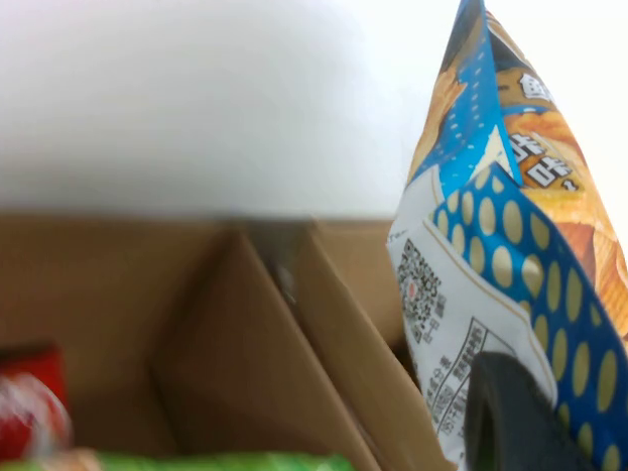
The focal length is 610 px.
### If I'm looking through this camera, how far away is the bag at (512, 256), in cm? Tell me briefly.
The bag at (512, 256) sits about 10.6 cm away.

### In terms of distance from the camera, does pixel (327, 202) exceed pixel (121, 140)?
yep

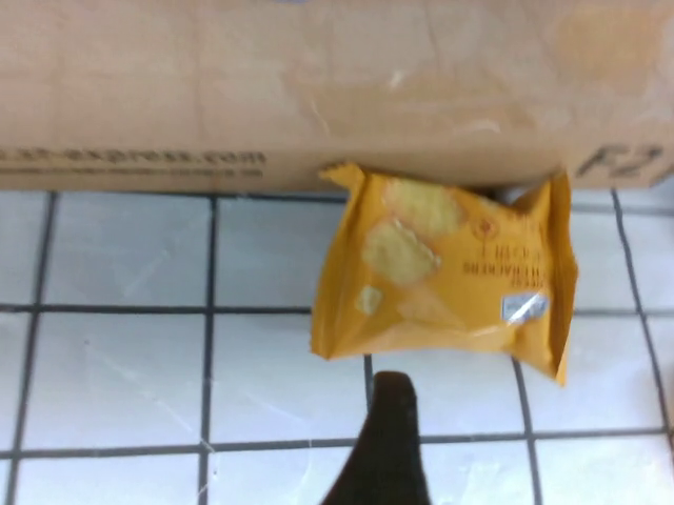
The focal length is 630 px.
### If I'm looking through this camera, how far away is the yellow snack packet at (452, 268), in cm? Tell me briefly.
The yellow snack packet at (452, 268) sits about 18.9 cm away.

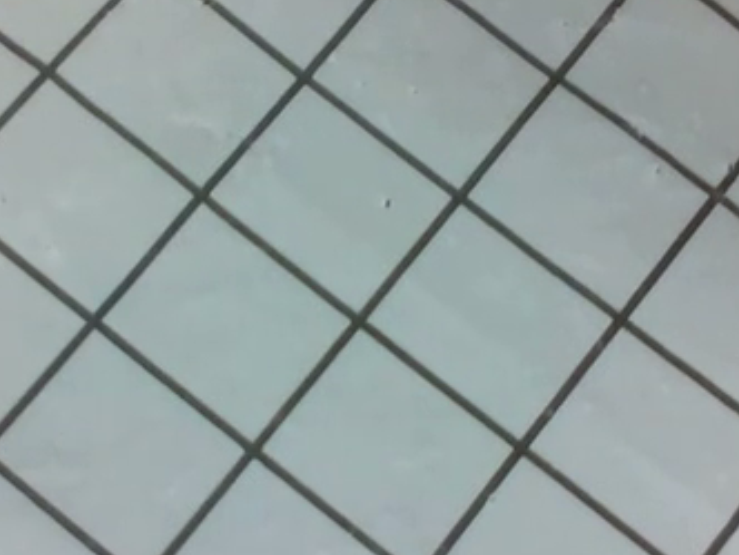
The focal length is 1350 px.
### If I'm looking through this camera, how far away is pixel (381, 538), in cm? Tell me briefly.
Pixel (381, 538) sits about 30.6 cm away.

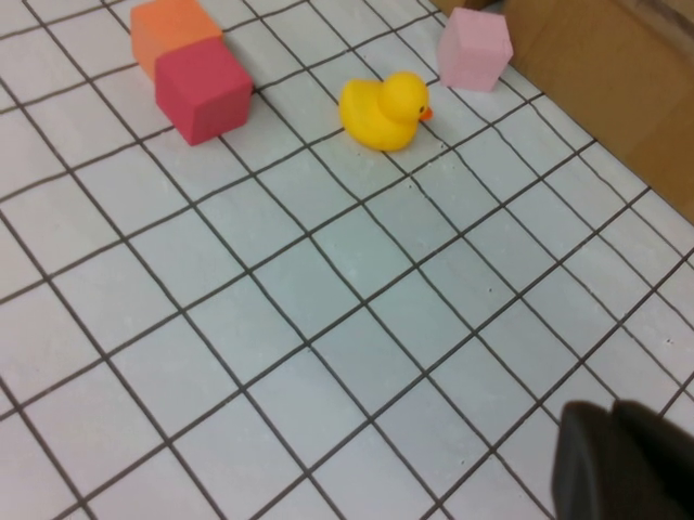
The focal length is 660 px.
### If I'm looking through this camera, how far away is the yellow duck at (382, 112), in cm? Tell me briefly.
The yellow duck at (382, 112) sits about 37.9 cm away.

